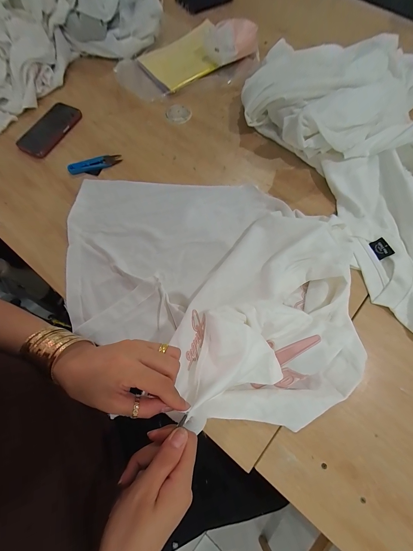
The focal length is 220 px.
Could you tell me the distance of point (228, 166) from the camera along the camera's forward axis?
54.0cm

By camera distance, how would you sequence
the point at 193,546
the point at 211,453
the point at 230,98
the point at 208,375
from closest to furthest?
the point at 208,375, the point at 211,453, the point at 230,98, the point at 193,546

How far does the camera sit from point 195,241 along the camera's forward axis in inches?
18.08

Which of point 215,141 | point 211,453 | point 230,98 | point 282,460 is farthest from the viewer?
point 230,98

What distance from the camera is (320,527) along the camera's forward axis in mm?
265

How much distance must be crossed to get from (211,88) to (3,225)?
23.72 inches

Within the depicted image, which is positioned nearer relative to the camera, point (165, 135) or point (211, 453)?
point (211, 453)

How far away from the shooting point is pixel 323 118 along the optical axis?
44.7 centimetres

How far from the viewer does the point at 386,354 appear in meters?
0.36

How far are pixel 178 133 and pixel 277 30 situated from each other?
0.45 m

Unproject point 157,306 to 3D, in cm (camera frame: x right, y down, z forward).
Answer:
(-8.8, 6.2, 40.3)

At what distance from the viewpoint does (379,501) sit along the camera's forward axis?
0.28 metres

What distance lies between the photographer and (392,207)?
433 mm

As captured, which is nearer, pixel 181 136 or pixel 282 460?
pixel 282 460

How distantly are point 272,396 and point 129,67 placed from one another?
85.9 cm

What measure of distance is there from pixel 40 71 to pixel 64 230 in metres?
0.46

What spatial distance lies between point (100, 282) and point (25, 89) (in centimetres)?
52.8

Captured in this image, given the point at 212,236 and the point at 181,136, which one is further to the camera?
the point at 181,136

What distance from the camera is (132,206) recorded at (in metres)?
0.50

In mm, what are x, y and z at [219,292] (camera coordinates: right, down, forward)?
(23, 33, 365)

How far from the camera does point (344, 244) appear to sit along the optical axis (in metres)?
0.40

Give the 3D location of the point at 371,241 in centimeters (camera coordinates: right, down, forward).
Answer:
(32.4, -6.1, 42.8)

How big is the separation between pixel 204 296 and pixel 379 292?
325 mm
